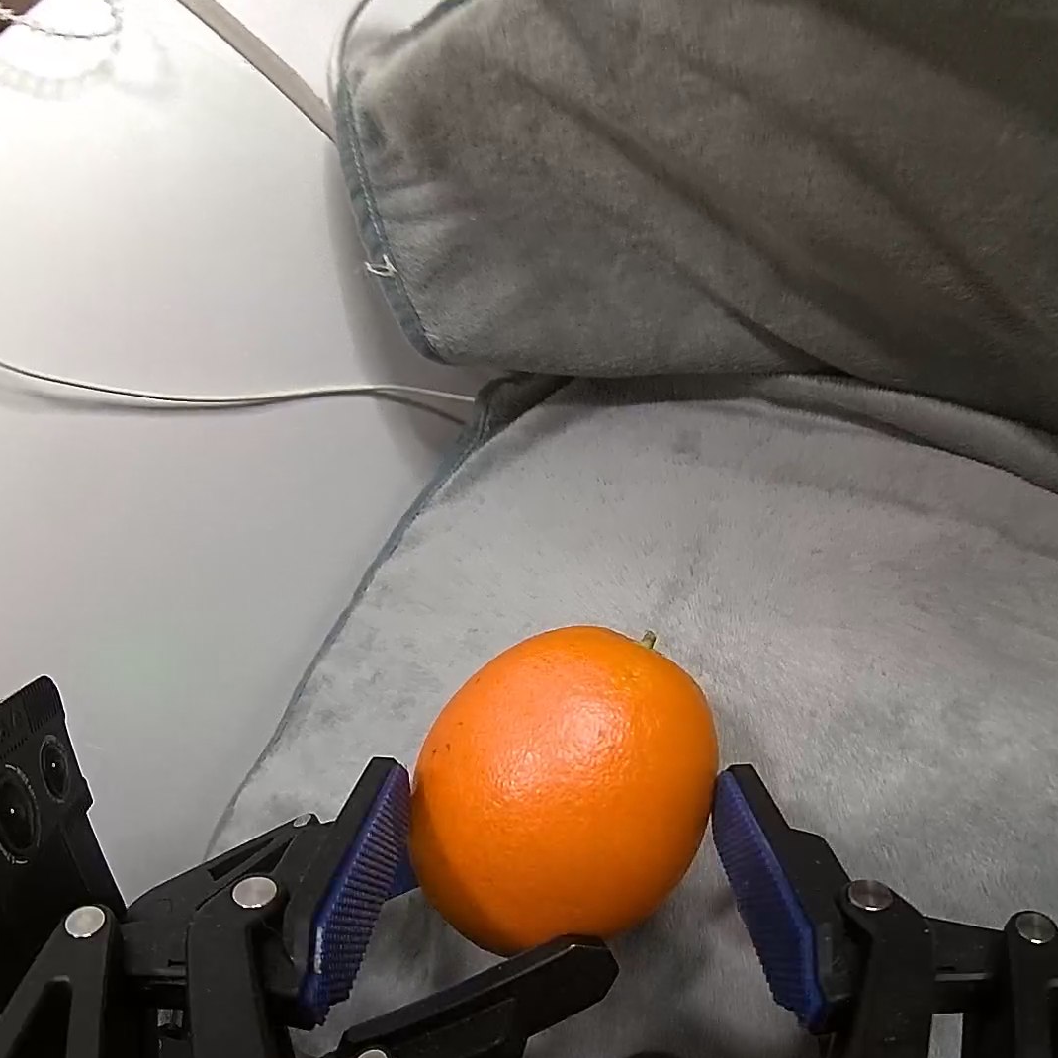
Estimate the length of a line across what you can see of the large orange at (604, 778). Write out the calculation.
Real size ≈ 6.1 cm
Endpoints: (412, 812), (717, 759)
Size in pixels = √((717 - 412)² + (812 - 759)²) = 310 px
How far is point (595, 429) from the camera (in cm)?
27.4
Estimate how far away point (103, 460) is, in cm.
22.1
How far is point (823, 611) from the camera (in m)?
0.173
